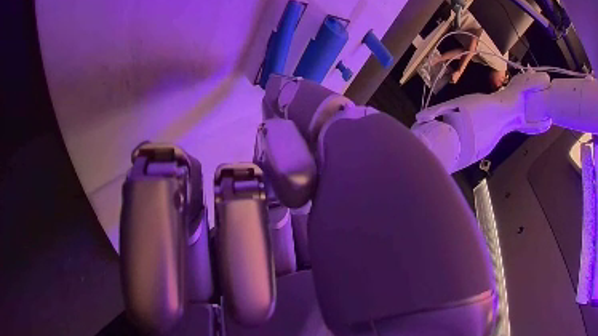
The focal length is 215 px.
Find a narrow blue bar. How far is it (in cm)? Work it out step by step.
Pixel: (325, 47)
Edge pixels: (309, 43), (336, 57)
Size in pixels = √((336 − 309)² + (57 − 43)²) = 30 px
Actual size ≈ 2.2 cm
Depth = focal length × actual size ÷ size in pixels = 215 × 2.2 ÷ 30 = 15.8 cm
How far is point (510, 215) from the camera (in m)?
1.926
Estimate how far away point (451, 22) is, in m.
1.278
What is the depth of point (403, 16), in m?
0.365
